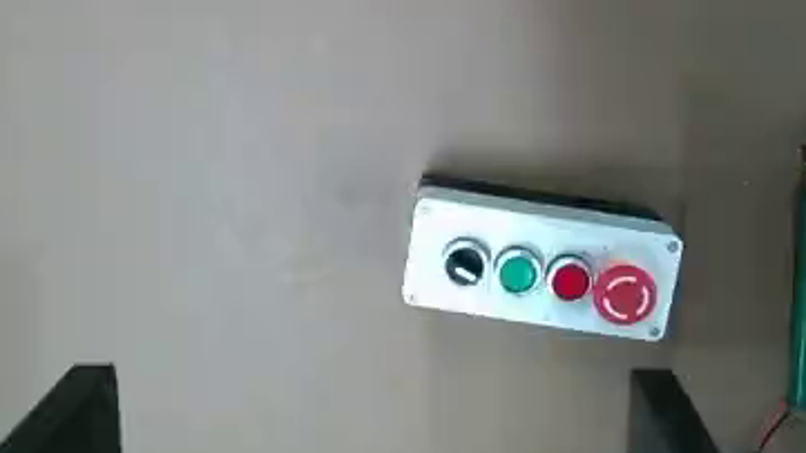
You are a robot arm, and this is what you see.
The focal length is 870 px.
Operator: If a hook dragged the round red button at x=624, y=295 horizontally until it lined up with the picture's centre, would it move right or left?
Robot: left
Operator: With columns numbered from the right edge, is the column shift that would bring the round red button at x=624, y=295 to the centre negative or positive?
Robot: positive
